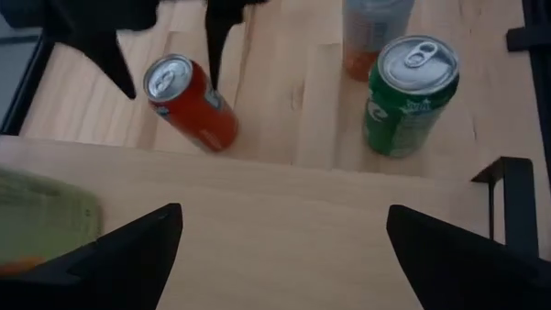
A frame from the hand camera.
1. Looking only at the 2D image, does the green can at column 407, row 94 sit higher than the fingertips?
yes
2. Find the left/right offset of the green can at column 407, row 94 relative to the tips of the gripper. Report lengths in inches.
right 3.8 inches
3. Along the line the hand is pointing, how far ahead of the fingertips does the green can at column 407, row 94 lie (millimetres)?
about 126 millimetres
